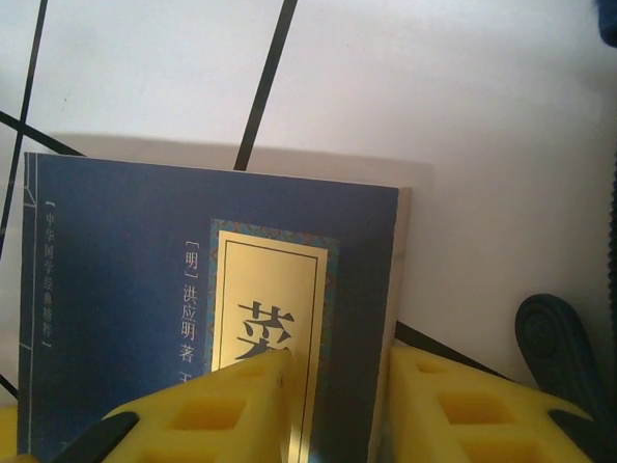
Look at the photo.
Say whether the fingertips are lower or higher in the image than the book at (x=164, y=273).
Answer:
In the image, the fingertips appear lower than the book at (x=164, y=273).
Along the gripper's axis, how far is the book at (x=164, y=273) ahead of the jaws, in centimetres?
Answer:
Around 2.2 cm to go.
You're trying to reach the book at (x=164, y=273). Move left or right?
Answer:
My answer: left.
